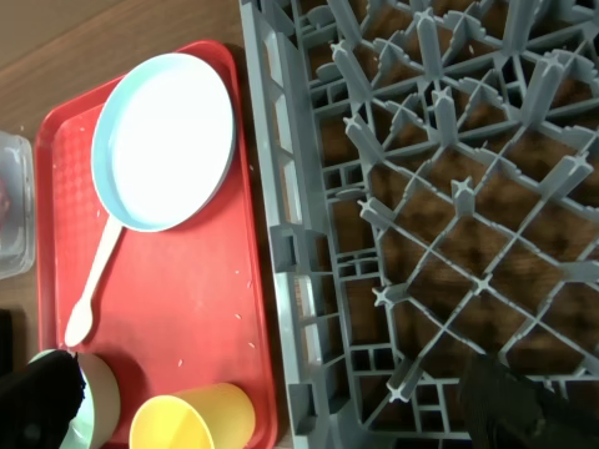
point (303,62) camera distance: 13.7 in
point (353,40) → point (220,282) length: 9.4 in
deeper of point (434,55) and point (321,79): point (321,79)
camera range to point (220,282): 14.9 in
